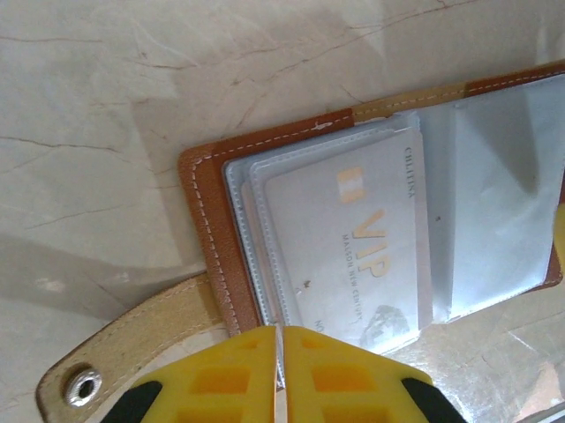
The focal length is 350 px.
- Tell me how far into the scene pixel [371, 54] sits, measured from the camera.
- 4.4 in
- what is distance of pixel [334, 226] to the camera
- 4.6 in
- I'm checking: pixel [537, 285] further than 9 in from the camera? Write 1 for yes and 0 for no.
- 0
